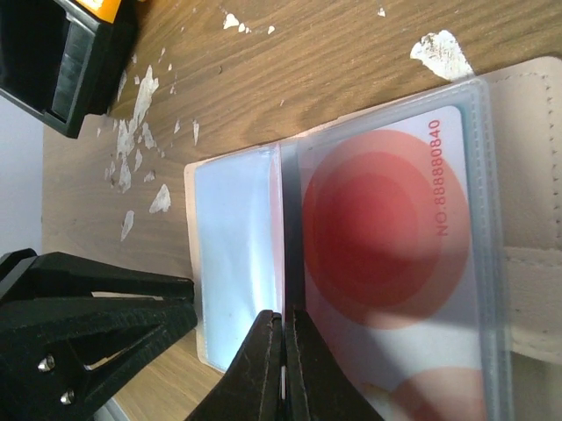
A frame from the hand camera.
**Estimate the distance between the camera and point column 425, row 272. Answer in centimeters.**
Approximately 9.1 centimeters.

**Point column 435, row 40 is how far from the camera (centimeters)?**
I'd estimate 9.5 centimeters.

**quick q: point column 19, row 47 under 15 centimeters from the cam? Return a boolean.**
False

